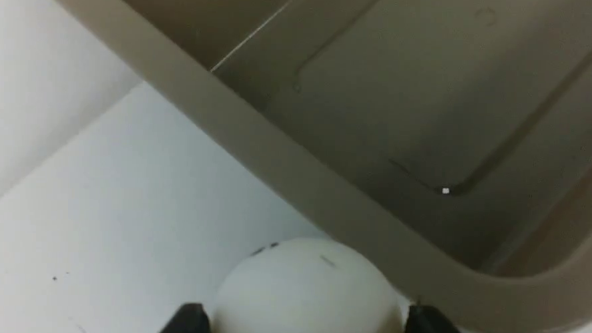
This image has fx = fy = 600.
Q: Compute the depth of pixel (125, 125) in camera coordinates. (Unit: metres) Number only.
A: 0.299
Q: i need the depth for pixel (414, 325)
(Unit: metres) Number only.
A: 0.106
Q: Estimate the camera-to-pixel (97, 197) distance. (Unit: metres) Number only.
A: 0.279
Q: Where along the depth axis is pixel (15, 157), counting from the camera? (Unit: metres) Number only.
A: 0.276
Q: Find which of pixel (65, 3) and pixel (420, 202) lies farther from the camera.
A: pixel (420, 202)
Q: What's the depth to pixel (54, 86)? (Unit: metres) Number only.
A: 0.268
